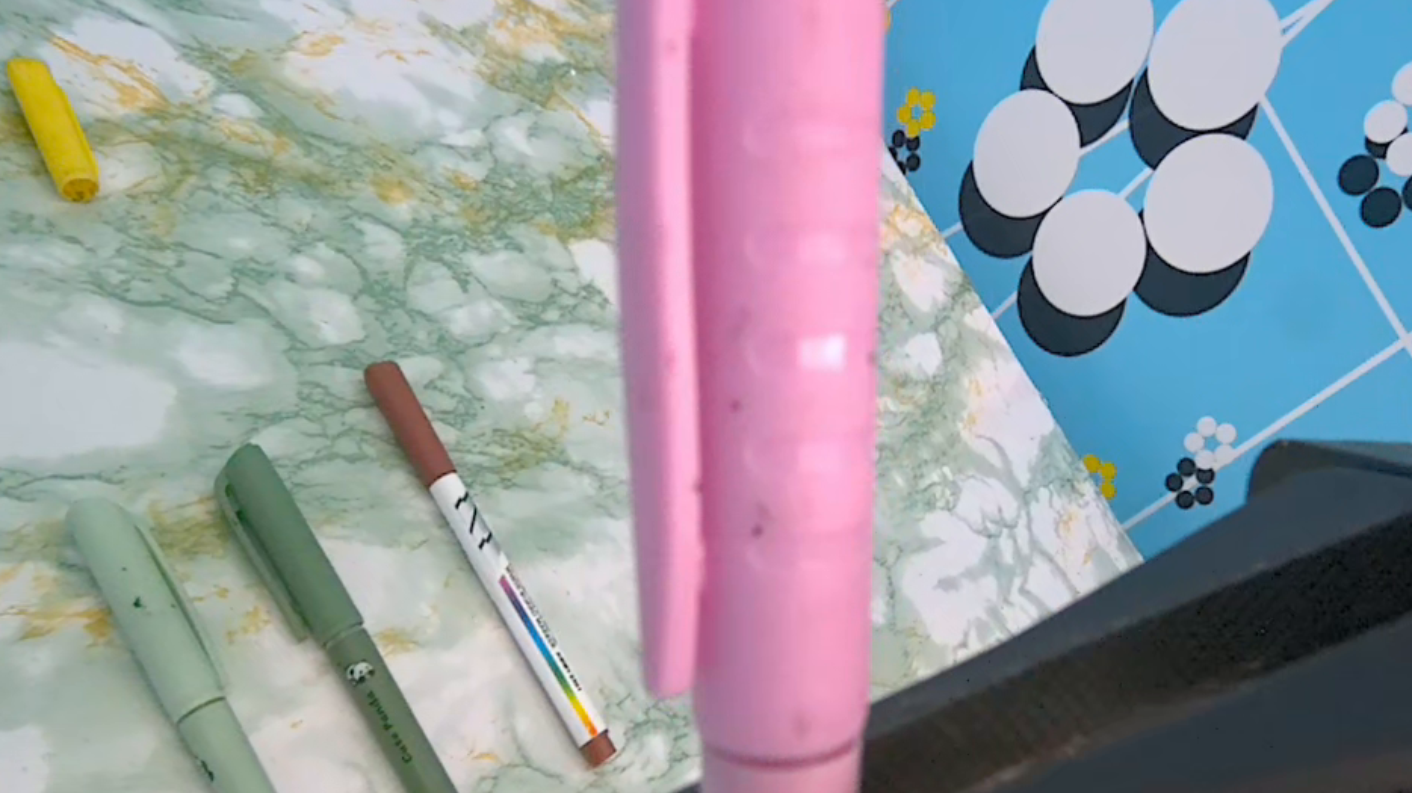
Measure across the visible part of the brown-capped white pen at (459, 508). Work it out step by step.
Physical size ~ 14.2 cm
Endpoints: (377, 364), (605, 763)
Apparent size = sqrt((605 - 377)**2 + (763 - 364)**2) = 460 px
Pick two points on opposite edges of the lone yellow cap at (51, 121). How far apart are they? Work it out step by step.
Physical size ~ 4.6 cm
Endpoints: (22, 57), (88, 201)
Apparent size = sqrt((88 - 22)**2 + (201 - 57)**2) = 158 px
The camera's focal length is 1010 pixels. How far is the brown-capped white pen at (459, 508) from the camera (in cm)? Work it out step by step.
Depth = focal length * physical size / apparent size = 1010 * 14.2 / 460 = 31.2 cm
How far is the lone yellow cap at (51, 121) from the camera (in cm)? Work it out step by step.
Depth = focal length * physical size / apparent size = 1010 * 4.6 / 158 = 29.4 cm
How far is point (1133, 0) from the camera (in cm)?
64.7
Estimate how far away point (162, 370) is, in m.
0.293
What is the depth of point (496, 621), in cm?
32.4
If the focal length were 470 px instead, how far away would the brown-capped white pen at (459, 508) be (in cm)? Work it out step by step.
Depth = focal length * physical size / apparent size = 470 * 14.2 / 460 = 14.5 cm
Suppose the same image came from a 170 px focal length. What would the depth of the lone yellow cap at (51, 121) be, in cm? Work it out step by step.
Depth = focal length * physical size / apparent size = 170 * 4.6 / 158 = 4.9 cm
